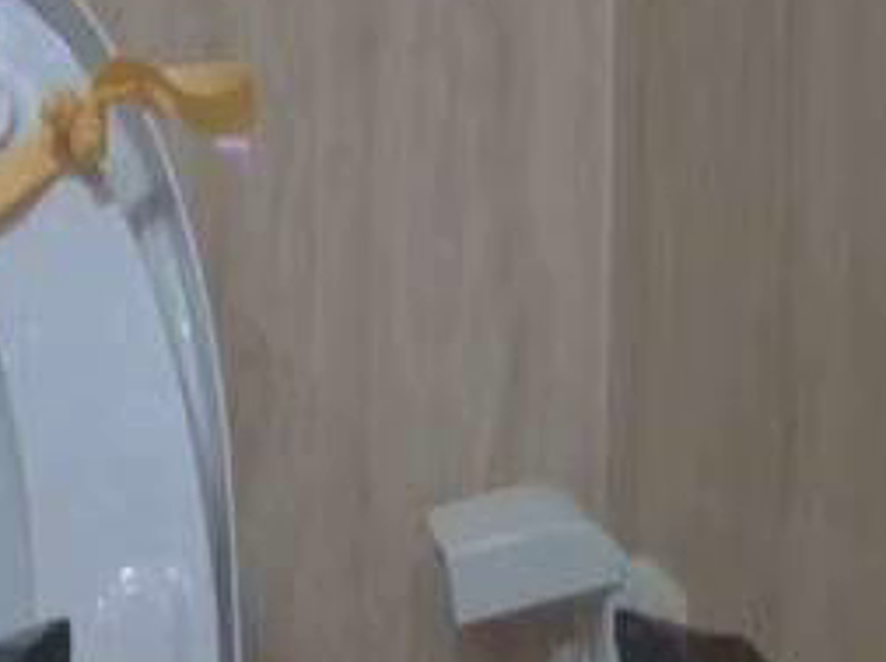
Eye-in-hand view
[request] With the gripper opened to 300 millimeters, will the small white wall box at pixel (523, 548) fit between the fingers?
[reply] yes
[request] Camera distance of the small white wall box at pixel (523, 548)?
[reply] 722 millimeters
